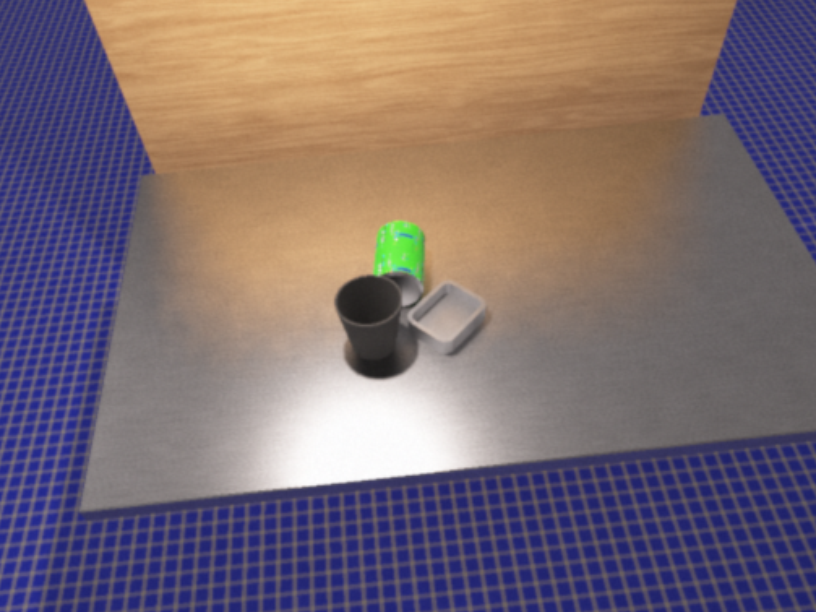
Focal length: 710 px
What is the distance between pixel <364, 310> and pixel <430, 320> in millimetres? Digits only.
97
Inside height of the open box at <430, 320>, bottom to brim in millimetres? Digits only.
21
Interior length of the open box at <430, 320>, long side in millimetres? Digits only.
86
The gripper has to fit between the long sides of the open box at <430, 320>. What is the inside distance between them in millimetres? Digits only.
66
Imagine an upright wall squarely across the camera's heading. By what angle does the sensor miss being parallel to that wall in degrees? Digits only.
49
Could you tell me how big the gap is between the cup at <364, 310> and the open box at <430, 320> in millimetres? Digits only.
17
